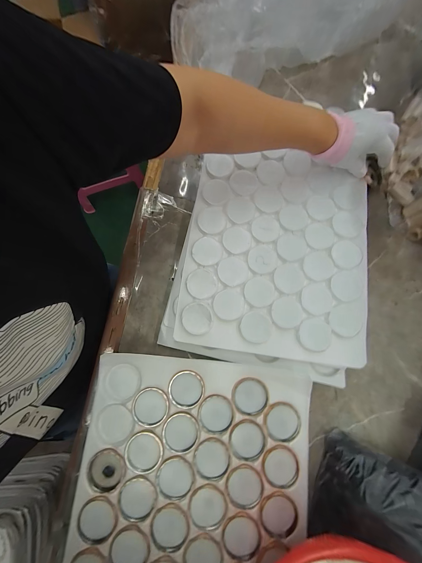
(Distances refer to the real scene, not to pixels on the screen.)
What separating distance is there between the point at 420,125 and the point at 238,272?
0.434m

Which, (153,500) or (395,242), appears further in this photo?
(395,242)

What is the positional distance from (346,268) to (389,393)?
0.691 feet

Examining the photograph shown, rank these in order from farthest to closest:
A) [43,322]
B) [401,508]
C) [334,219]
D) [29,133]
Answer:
[334,219] > [401,508] > [43,322] > [29,133]

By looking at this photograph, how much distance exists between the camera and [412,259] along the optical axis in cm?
39.8

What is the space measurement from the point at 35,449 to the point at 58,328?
1.864 feet

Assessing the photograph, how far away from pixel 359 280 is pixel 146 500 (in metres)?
0.448

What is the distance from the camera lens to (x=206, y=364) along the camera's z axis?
0.321 m

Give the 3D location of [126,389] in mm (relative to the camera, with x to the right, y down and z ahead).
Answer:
(-123, 158, 316)

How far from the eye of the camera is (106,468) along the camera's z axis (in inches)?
11.69

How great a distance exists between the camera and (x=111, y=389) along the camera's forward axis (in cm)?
31.4

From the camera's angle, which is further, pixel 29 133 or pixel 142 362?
pixel 142 362

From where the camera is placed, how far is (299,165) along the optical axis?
0.409m

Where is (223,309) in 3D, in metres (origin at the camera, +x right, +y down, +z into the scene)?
(0.020, 0.045, 0.348)

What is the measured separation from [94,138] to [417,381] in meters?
0.545

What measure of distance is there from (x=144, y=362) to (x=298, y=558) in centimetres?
26.0

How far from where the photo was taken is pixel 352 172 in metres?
0.382

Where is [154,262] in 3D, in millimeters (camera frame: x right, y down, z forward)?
(-101, -35, 391)

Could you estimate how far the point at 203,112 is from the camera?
0.250 meters

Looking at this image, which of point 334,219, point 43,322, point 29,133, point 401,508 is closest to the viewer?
point 29,133

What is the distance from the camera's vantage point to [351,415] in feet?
1.127

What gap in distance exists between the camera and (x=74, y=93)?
15.4 cm
